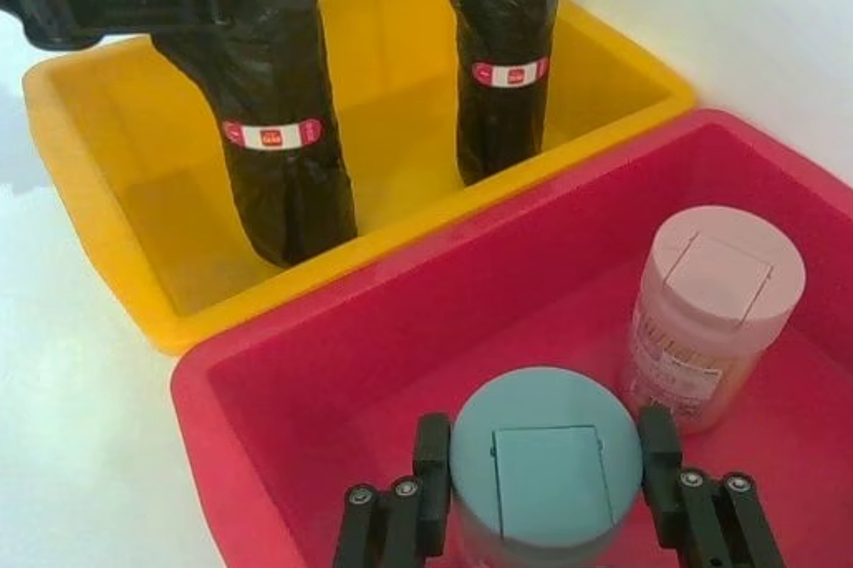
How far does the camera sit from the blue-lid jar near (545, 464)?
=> 15.4cm from the camera.
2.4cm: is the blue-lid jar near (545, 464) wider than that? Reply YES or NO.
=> YES
